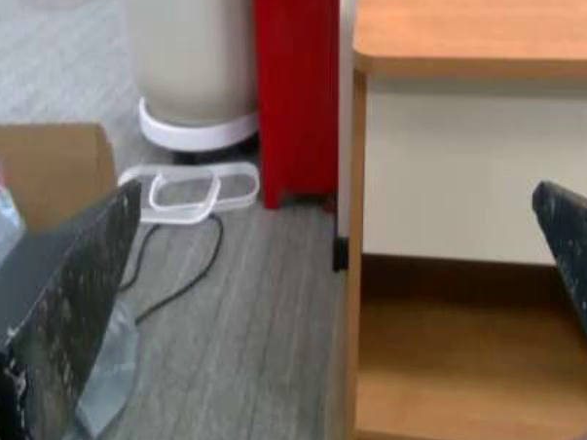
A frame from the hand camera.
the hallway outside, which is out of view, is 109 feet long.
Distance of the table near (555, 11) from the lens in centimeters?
44.8
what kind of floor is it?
it's a grey floor with a streaky, wood-like look.
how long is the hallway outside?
109 feet
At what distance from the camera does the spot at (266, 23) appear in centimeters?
89.1
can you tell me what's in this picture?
a wooden desk or cabinet with a pale panel and an open space below stands on the right, with a tall red object, a big whitish rounded container, a white plastic frame, a dark cable, a cardboard-brown box and some clear plastic behind and to the left, and dark gripper fingers at both edges.
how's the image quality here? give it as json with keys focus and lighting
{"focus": "soft and a bit blurry", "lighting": "fairly bright and even"}
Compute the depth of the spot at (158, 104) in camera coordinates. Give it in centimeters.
111.0
